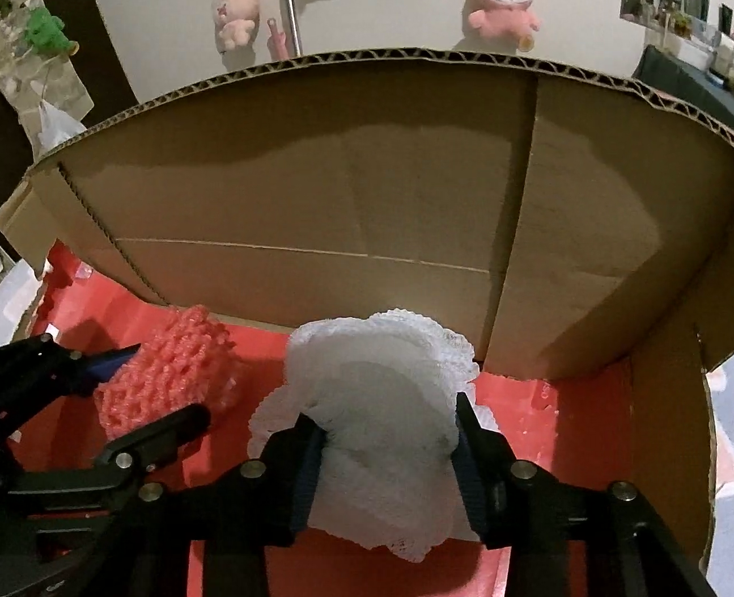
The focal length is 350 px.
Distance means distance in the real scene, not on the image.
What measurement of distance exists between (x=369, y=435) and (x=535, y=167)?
0.279 feet

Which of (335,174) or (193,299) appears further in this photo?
(193,299)

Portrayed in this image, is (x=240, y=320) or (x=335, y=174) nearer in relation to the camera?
(x=335, y=174)

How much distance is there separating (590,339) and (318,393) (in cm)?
10.5

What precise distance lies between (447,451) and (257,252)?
104 mm

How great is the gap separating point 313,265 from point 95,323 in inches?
7.28

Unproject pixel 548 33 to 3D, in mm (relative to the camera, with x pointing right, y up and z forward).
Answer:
(475, 724, 645)

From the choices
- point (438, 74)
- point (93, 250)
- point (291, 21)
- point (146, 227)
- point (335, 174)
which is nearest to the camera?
point (438, 74)

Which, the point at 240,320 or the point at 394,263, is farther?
the point at 240,320

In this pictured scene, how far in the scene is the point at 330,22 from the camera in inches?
30.96

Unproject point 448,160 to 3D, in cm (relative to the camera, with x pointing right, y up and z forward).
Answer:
(2.0, 3.5, 8.1)

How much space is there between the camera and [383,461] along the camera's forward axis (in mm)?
95

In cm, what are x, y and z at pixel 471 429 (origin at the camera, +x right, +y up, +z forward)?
(3.0, -3.7, 9.2)

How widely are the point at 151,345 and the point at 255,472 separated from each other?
0.10 m

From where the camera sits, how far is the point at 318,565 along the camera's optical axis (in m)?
0.12

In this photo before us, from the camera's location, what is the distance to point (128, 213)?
140 millimetres

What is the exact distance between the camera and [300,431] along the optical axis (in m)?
0.09

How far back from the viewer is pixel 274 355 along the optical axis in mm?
184

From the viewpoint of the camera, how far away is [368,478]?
0.310ft

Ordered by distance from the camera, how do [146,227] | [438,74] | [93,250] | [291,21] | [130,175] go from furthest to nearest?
[291,21]
[93,250]
[146,227]
[130,175]
[438,74]

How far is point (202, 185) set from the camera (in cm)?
11.3

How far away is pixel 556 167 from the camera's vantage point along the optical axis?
0.234 feet
